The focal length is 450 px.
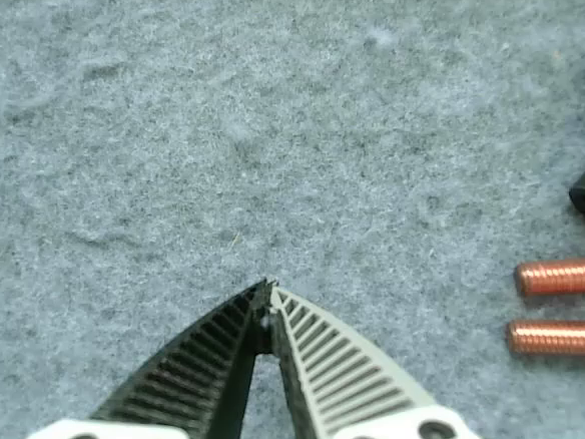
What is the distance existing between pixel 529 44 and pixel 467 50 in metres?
0.018

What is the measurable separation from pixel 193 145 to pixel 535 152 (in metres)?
0.104

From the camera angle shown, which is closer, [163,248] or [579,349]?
[579,349]

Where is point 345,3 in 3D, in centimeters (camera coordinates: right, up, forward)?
(1.7, 6.9, 14.6)

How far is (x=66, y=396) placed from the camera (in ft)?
0.482

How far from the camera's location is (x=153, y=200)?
150mm

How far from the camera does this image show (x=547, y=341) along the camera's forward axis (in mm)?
120

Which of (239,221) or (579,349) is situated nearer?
(579,349)

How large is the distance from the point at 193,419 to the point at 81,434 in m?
0.018

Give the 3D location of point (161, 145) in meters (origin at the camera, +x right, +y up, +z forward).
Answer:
(-0.044, 0.025, 0.151)

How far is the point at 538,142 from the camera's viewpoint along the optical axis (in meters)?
0.132

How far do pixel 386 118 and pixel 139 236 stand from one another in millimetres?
88

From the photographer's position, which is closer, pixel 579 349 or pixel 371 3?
pixel 579 349

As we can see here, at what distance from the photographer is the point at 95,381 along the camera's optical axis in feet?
0.478

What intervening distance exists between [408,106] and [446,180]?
2.6cm

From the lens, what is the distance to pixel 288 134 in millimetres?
144

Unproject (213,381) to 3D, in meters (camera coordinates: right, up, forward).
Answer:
(-0.016, -0.032, 0.089)

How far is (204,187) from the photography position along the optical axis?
14.7 centimetres

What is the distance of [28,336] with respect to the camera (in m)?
0.152

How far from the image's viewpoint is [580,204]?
0.125 meters

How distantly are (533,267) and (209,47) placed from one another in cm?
12.0
